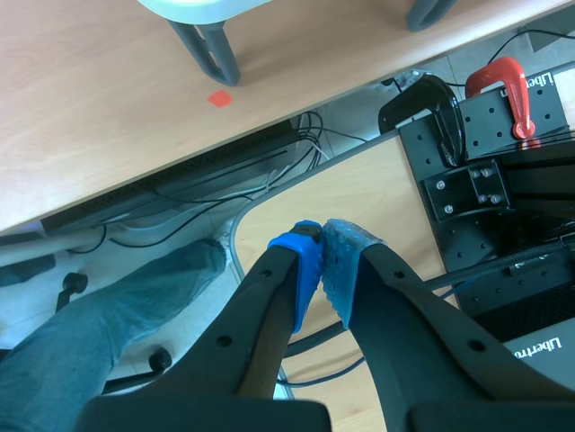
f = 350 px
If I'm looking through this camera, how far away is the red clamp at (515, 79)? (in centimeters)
About 39.9 centimeters.
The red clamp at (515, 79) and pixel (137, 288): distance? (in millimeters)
Roughly 766 millimeters in a straight line.
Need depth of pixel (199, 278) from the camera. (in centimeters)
I'd say 97.3 centimeters.
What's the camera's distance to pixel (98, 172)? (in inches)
Depth: 17.4 inches.
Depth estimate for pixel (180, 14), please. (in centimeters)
That's 21.8 centimeters.
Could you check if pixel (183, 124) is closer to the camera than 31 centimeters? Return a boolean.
False
